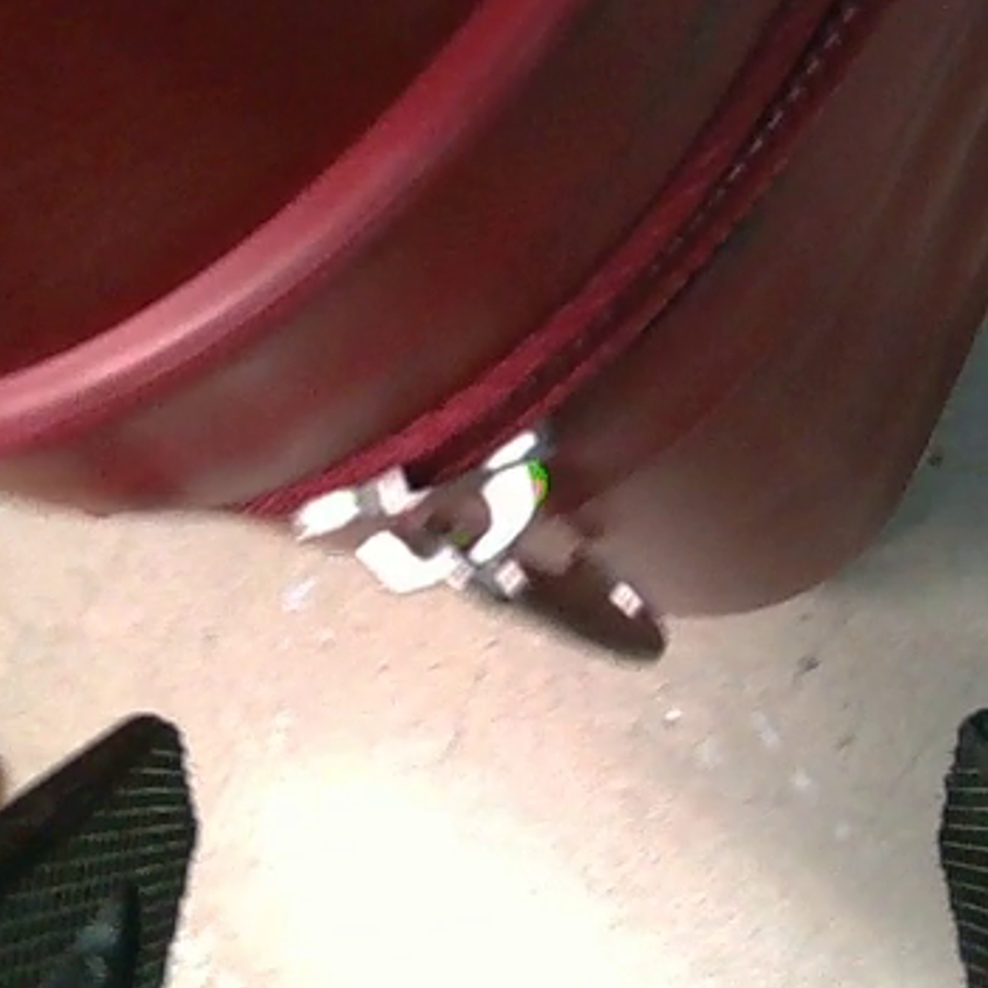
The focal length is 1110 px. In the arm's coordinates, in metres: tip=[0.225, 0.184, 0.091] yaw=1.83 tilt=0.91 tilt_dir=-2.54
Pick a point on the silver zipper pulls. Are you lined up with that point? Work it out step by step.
Silver zipper pulls: at (450, 529)
Where the gripper would land if it went straight down: (796, 784)
Gap right in the image ≈ 0.008 m (as if seen from straight overhead; perspective puts the point's pixel left of the landing spot)
Gap up in the image ≈ 0.012 m
Image right, in the arm's axes = (cos(yaw), sin(yaw)) = (cos(1.83), sin(1.83)) = (-0.256, 0.967)
Image up, in the arm's axes = (-sin(yaw), cos(yaw)) = (-0.967, -0.256)
Move = gap right × image right + gap up × image up = 0.008 × (-0.256, 0.967) + 0.012 × (-0.967, -0.256) = (-0.014, 0.005) m
Goal = tip + move = (0.225, 0.184) + (-0.014, 0.005) = (0.211, 0.189) m
Length of the move = √((-0.014)² + 0.005²) = 0.015 m
Lined up (within 0.02 m)? 0.015 < 0.02, so yes
